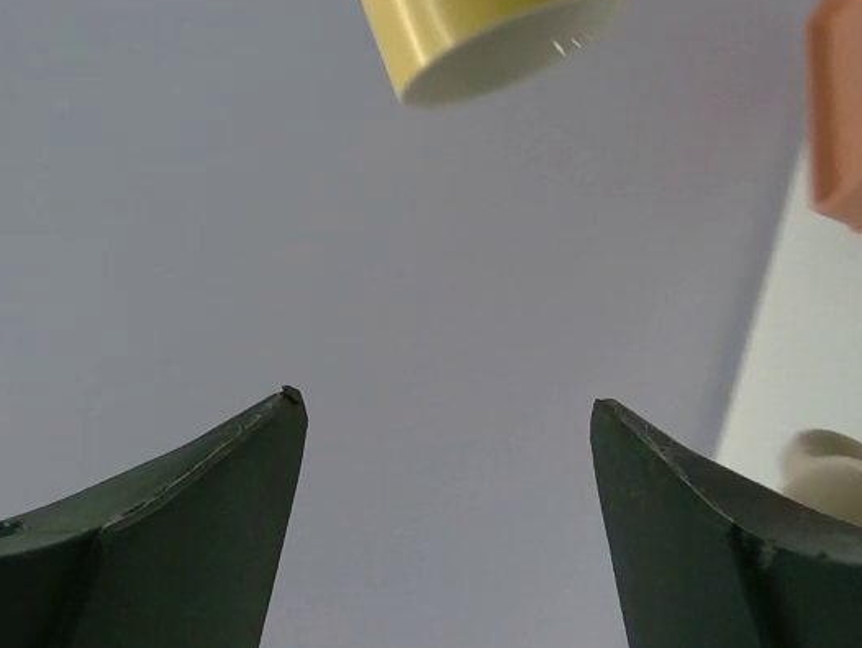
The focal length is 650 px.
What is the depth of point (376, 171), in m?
0.570
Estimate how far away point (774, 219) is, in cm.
61.2
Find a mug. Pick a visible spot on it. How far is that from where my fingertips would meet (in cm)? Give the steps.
Where the fingertips would meet: pixel (443, 411), depth ≈ 14.9 cm
Mug: pixel (471, 13), depth ≈ 17.7 cm
Ahead = object depth − fingertip depth = 17.7 − 14.9 = 2.8 cm
Right of the fingertips ≈ 0.7 cm
Down from the fingertips ≈ -10.6 cm
Distance = √(ahead² + right² + down²) = √(2.8² + 0.7² + (-10.6)²) = 11.0 cm
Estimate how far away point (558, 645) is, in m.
0.627
